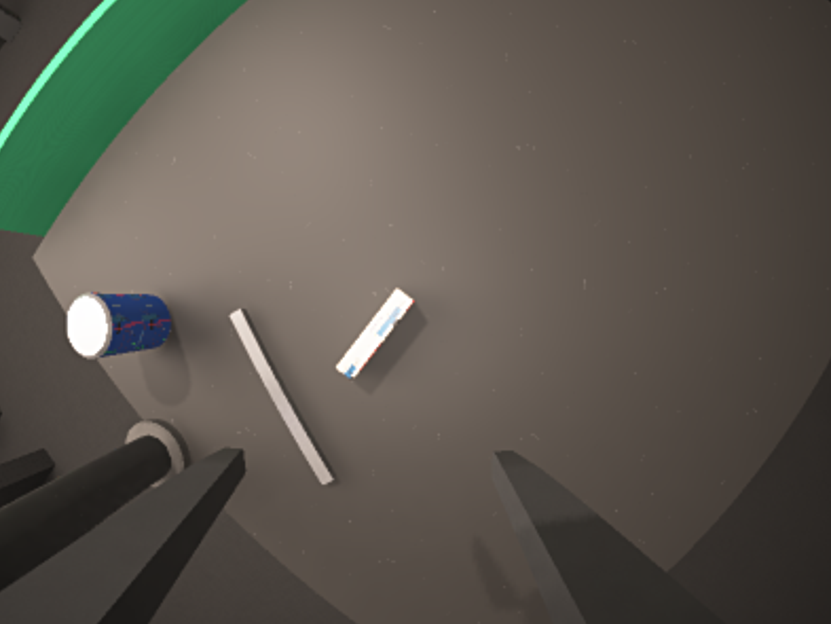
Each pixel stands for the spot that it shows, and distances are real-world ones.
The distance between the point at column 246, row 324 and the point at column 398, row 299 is 6.7 in.
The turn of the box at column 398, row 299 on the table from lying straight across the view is 52 degrees.
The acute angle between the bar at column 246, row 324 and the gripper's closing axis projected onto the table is 62 degrees.
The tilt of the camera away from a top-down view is 2 degrees.
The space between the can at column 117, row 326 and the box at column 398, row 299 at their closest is 8.4 in.
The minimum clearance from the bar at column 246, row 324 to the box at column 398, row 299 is 2.8 in.
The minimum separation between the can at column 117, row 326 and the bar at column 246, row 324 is 3.4 in.
